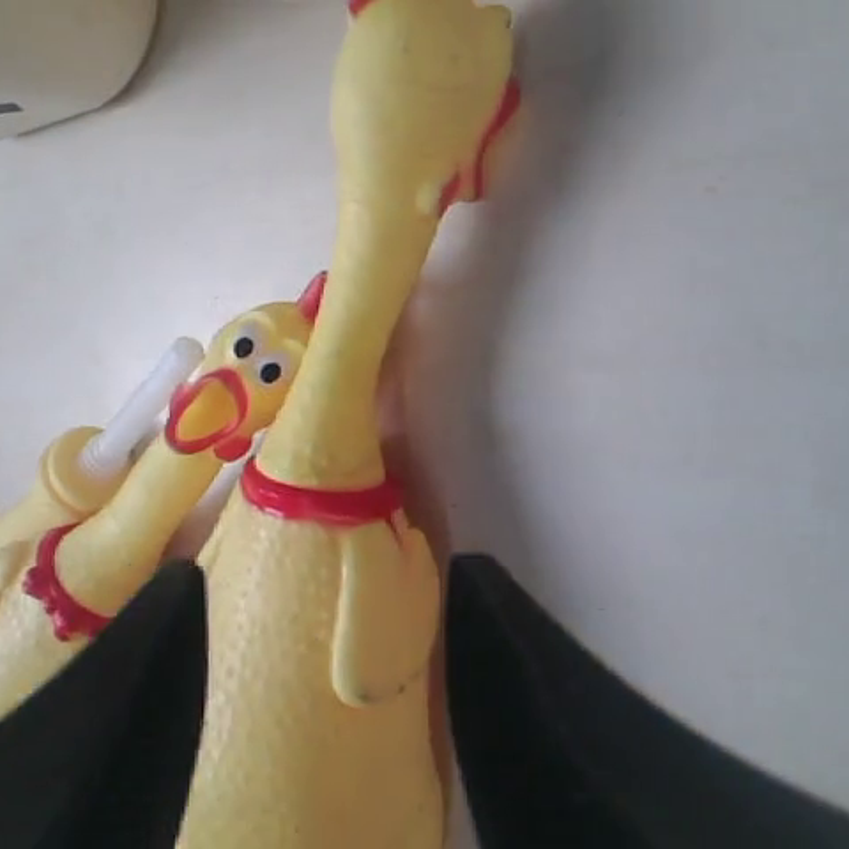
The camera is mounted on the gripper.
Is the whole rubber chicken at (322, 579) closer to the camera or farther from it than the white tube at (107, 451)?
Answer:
closer
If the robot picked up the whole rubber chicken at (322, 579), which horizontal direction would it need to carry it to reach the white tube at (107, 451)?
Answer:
left
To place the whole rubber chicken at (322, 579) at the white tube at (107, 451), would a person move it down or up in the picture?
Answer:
up
